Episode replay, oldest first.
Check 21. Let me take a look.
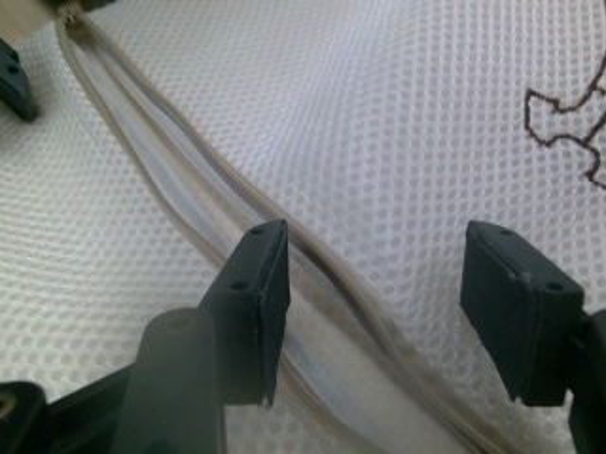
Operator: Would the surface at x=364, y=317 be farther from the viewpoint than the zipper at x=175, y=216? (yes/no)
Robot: No
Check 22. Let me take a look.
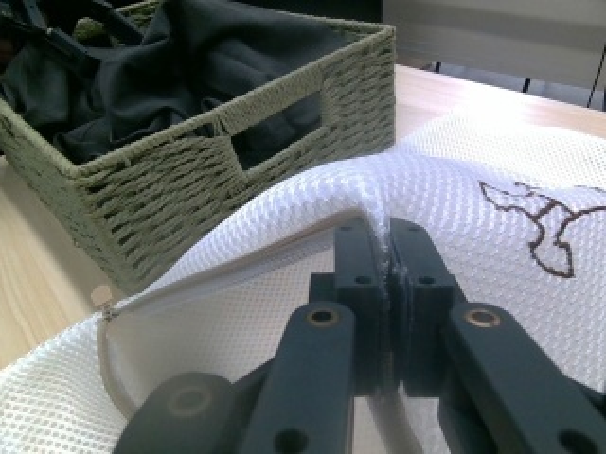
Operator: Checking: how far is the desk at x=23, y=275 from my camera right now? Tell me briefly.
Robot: Close to 35.1 centimeters.
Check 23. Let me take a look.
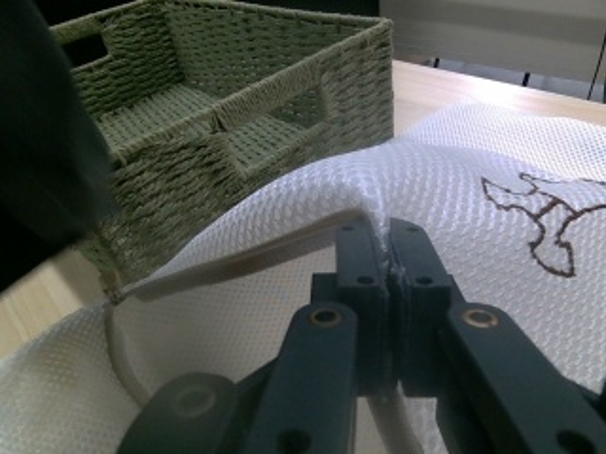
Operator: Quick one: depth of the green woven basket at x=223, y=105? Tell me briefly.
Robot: Around 24.8 centimeters.
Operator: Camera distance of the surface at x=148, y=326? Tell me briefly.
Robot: Around 18.0 centimeters.
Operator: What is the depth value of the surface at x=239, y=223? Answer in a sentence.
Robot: The camera is 16.8 centimeters from the surface at x=239, y=223.
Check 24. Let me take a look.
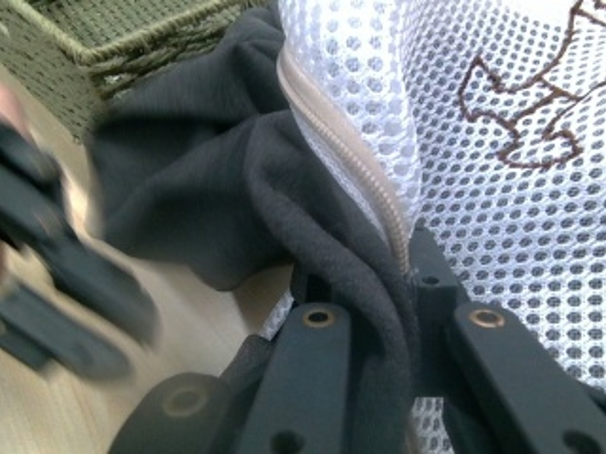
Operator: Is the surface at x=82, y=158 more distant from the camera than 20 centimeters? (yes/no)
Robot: Yes
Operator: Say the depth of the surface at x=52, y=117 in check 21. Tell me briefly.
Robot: Estimated at 16.8 centimeters.
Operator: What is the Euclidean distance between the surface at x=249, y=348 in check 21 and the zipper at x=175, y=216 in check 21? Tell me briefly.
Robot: Somewhere around 7.3 centimeters.
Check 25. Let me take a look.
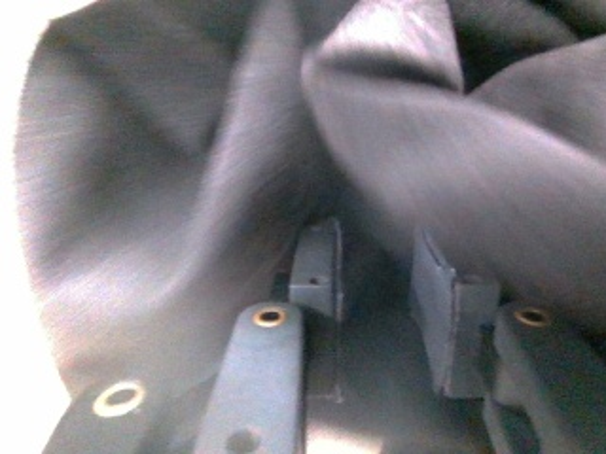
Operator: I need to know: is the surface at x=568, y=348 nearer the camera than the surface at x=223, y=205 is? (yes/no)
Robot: Yes
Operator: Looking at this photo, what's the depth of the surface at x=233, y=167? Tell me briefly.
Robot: Maybe 8.9 centimeters.
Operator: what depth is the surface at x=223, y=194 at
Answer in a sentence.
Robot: It's 9.0 centimeters away.
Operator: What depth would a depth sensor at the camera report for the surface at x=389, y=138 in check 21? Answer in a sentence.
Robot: It's roughly 13.0 centimeters from the lens.
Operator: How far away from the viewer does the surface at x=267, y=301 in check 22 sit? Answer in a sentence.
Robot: The surface at x=267, y=301 in check 22 sits about 15.6 centimeters away.
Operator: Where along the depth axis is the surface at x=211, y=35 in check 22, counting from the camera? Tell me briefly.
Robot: Roughly 34.4 centimeters.
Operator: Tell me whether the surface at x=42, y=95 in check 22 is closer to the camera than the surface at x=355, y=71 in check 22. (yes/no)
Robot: No
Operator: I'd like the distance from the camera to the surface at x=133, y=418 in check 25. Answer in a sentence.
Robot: That's 5.4 centimeters.
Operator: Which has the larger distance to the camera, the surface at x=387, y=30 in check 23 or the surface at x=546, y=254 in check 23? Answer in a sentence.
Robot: The surface at x=387, y=30 in check 23 is further.
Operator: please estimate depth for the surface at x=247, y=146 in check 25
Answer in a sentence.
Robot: The depth is 9.0 centimeters.
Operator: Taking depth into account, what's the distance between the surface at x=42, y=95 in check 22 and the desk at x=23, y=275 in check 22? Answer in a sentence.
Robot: I'd say 15.5 centimeters.
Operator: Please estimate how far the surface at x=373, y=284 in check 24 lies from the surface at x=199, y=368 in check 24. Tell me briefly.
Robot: About 16.1 centimeters.
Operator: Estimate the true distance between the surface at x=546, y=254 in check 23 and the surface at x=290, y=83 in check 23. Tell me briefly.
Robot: Roughly 18.7 centimeters in a straight line.
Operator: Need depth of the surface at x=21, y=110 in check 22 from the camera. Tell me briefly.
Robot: Maybe 37.9 centimeters.
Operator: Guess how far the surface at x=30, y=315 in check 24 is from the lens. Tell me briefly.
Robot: 13.1 centimeters from the camera.
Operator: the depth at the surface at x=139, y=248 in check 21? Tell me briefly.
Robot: Looks like 12.2 centimeters.
